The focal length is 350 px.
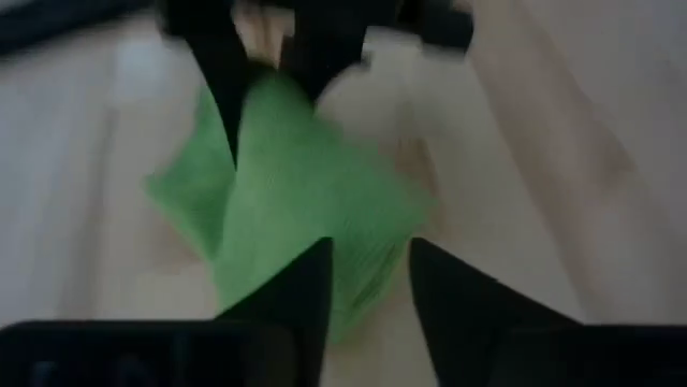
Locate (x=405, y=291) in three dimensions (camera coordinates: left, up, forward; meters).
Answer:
(-0.028, -0.045, 0.166)

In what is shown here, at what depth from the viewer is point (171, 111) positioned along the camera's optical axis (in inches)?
10.12

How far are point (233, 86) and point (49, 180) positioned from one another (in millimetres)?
200

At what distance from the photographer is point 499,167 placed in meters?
0.185

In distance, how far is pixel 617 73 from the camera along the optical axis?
0.642 feet

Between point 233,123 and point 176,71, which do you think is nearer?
point 233,123

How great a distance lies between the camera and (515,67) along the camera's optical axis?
0.212 metres

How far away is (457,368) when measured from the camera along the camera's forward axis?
7.2cm

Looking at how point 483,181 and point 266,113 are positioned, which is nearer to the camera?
point 266,113

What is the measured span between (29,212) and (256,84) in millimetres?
210

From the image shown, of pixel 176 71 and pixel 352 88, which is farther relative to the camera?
pixel 176 71

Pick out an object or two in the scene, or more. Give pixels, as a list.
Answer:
- towel [290,184]

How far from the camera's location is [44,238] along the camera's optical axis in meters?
0.226

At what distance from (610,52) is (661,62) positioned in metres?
0.025

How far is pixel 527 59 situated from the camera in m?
0.213

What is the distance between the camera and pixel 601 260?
0.155 m

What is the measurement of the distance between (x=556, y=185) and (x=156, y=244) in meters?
0.225

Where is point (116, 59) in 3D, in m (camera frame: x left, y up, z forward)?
(0.201, 0.120, 0.301)
